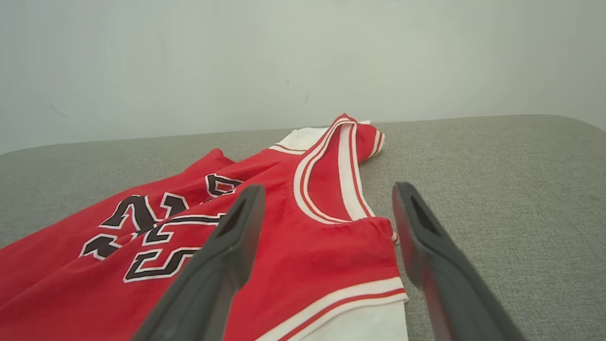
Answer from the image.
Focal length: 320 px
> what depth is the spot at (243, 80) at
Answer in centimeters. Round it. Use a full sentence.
From where the picture was taken, the spot at (243, 80) is about 63 centimeters away.
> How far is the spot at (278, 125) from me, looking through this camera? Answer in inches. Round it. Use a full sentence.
The spot at (278, 125) lies at roughly 26 inches from the camera.
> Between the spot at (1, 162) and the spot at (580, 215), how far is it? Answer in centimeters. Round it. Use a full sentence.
Going straight from the spot at (580, 215) to the spot at (1, 162) covers 78 centimeters.
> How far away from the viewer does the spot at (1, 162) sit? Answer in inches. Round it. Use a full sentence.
The depth of the spot at (1, 162) is 22 inches.
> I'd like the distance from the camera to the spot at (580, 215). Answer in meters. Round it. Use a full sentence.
From where the picture was taken, the spot at (580, 215) is about 0.25 meters away.
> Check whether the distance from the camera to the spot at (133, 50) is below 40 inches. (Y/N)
Y
